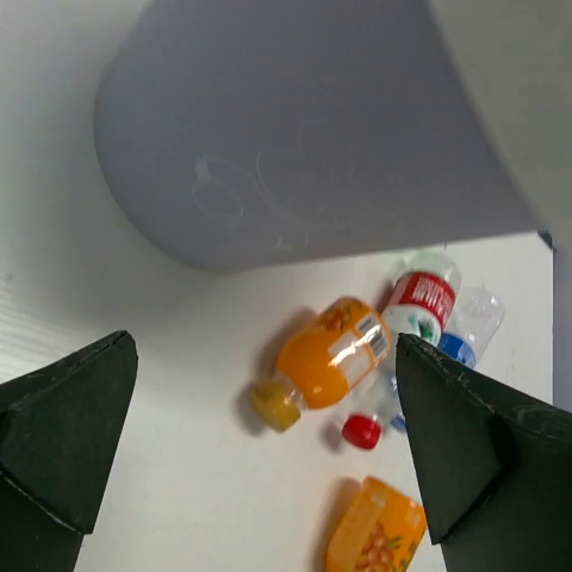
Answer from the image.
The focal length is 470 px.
Horizontal direction the red label at <426, 291> must be moved in the image to align with the gripper: left.
From the camera's view, the hand is located, with respect to the orange bottle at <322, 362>, on the left.
Compared with the orange bottle, the blue label at <449, 340> sits to the right in the photo.
